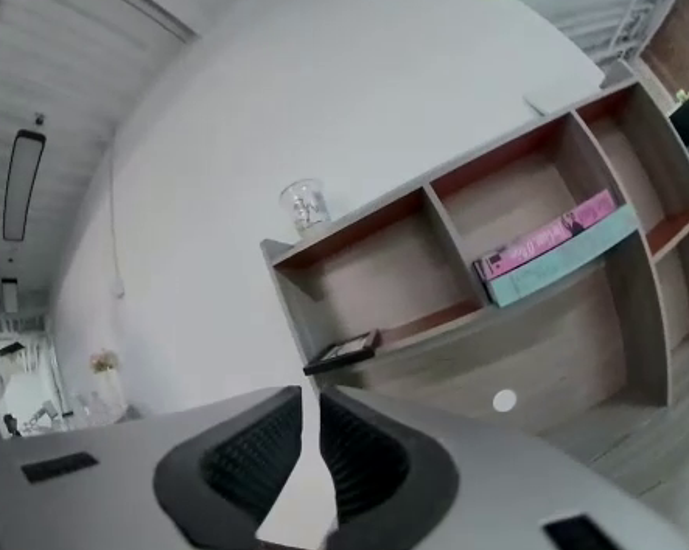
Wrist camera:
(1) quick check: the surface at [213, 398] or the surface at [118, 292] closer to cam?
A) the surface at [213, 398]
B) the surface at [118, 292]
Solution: A
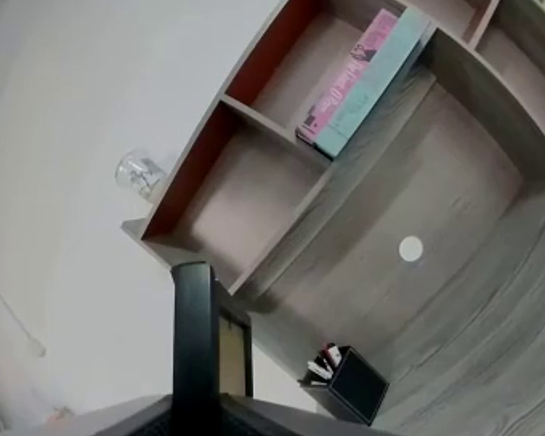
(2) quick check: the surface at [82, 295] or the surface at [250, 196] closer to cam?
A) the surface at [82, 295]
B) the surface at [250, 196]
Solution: B
